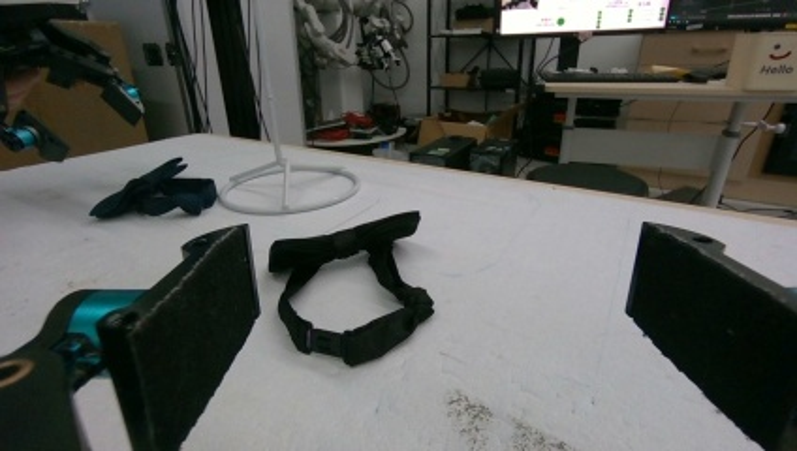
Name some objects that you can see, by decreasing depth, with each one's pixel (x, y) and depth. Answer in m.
1. cardboard box: [446, 79], 3.108 m
2. white desk: [371, 143], 3.026 m
3. cardboard box: [487, 25], 2.852 m
4. cardboard box: [495, 124], 2.529 m
5. white desk: [598, 147], 1.678 m
6. black keyboard: [547, 76], 1.445 m
7. black stool: [600, 177], 1.123 m
8. cardboard box: [767, 61], 1.067 m
9. black bow tie: [303, 256], 0.248 m
10. white desk: [531, 337], 0.201 m

